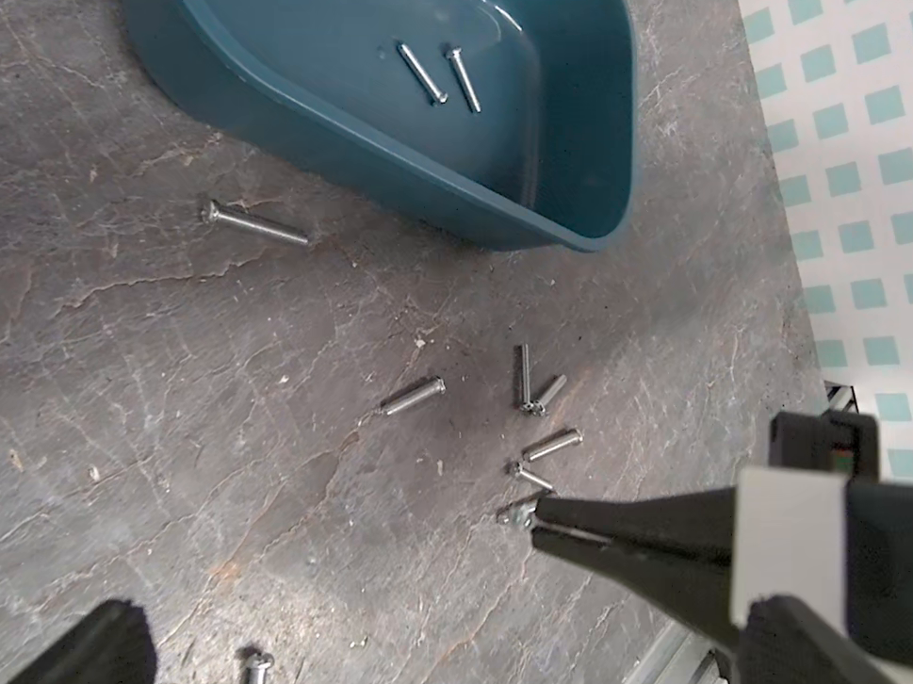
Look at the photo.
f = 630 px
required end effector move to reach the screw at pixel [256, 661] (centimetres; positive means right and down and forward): -6.1, +11.8, +7.5
